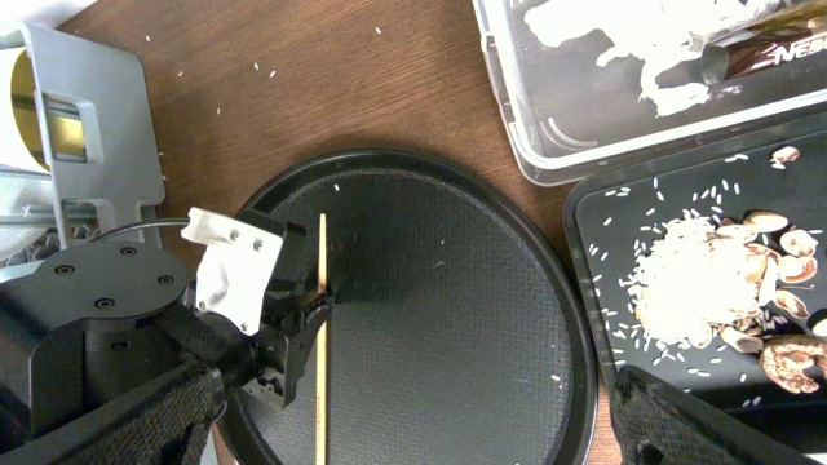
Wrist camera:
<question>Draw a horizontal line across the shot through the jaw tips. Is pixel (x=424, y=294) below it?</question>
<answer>no</answer>
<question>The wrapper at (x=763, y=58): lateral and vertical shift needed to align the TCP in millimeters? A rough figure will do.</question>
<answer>right: 206 mm and up: 62 mm</answer>
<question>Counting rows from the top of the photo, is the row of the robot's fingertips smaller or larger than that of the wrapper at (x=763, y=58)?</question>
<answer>larger</answer>
